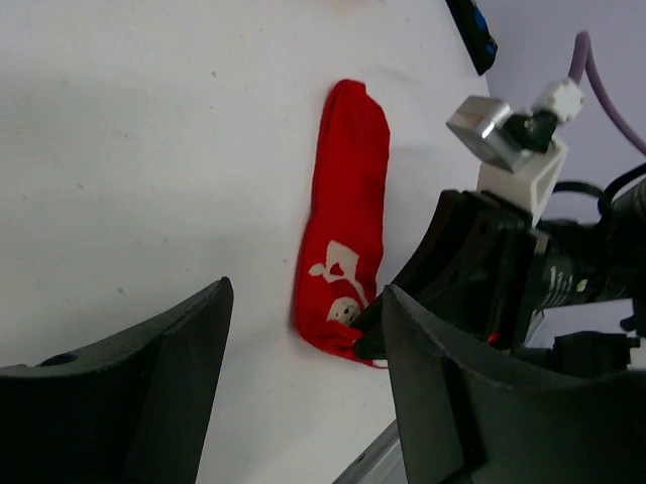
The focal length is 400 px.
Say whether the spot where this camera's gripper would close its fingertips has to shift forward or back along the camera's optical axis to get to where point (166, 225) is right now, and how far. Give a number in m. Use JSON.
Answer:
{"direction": "forward", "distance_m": 0.057}

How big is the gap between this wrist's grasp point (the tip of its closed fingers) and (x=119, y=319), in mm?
96

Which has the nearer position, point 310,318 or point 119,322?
point 119,322

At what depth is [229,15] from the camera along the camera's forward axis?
25.8 centimetres

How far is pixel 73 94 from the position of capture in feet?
0.592

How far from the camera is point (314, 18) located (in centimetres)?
32.8

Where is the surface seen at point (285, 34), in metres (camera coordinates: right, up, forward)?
(-0.028, 0.159, 0.298)

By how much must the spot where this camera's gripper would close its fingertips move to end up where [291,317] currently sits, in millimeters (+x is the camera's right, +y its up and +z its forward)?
(-14, -31, 115)

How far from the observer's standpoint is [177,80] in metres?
0.222

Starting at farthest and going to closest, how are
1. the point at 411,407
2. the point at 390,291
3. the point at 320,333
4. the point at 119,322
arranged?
the point at 320,333
the point at 119,322
the point at 390,291
the point at 411,407

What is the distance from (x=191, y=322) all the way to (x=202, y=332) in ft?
0.036

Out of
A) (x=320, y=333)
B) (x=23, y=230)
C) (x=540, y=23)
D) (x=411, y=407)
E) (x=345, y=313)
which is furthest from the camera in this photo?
(x=540, y=23)

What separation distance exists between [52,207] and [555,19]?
0.772m

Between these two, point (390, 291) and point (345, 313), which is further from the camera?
point (345, 313)

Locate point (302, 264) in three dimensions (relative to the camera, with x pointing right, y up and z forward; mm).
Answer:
(-13, -14, 275)

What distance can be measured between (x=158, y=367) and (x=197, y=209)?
0.485ft

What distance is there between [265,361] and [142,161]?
5.31 inches

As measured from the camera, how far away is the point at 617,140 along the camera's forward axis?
61.4cm

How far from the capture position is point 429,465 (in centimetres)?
8.4

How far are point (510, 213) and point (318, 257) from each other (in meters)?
0.127

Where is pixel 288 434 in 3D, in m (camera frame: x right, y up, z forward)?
(-0.021, -0.120, 0.249)

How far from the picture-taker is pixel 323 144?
306mm

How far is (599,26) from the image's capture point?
1.991ft

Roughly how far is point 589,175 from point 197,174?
26.27 inches

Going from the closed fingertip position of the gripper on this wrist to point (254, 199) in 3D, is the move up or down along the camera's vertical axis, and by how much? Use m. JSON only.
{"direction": "up", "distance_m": 0.047}

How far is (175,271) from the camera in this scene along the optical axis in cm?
20.6

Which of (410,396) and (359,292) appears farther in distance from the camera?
(359,292)
